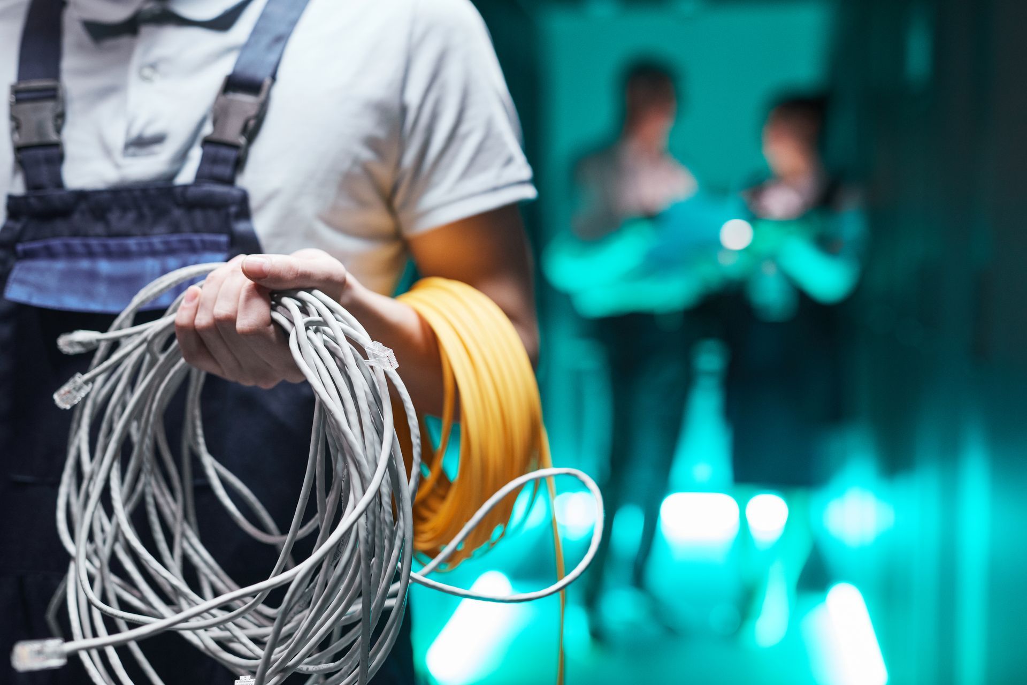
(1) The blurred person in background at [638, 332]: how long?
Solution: Around 1.72 m.
